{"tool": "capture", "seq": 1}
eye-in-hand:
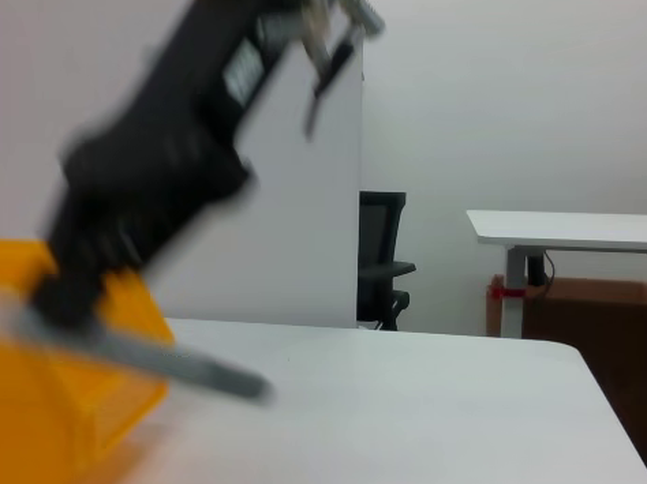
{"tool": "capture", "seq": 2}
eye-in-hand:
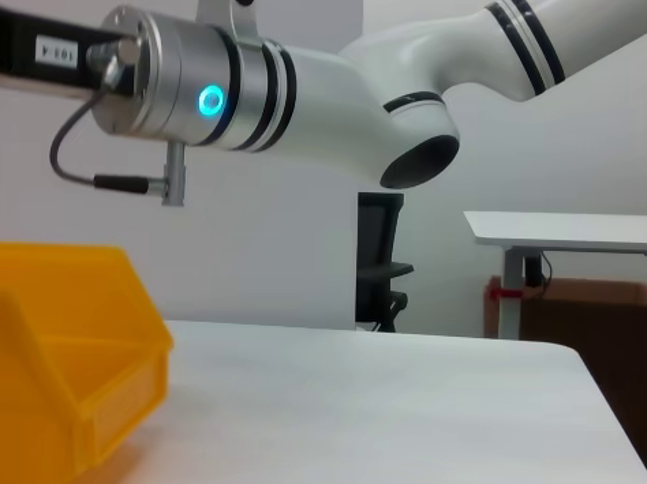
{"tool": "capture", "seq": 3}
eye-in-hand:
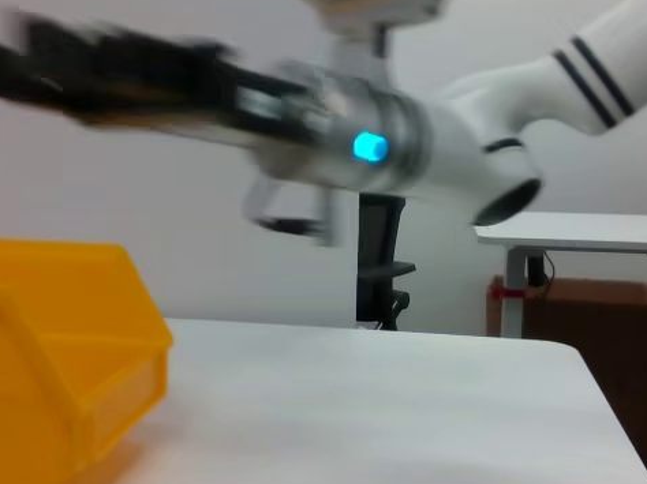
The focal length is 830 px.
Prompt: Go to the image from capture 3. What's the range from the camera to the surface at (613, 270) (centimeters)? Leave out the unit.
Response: 271.5

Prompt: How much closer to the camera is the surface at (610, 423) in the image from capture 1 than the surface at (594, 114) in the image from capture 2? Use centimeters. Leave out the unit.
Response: 212.6

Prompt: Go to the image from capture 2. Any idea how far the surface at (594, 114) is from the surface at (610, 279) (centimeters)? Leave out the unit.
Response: 52.4

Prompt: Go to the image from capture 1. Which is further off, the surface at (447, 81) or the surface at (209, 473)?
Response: surface at (447, 81)

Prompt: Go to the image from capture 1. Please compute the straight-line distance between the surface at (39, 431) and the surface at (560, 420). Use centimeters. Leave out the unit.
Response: 34.3

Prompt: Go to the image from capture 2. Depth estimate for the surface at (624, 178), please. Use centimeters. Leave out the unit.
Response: 271.8

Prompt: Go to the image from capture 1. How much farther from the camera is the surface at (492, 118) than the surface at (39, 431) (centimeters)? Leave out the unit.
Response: 232.4

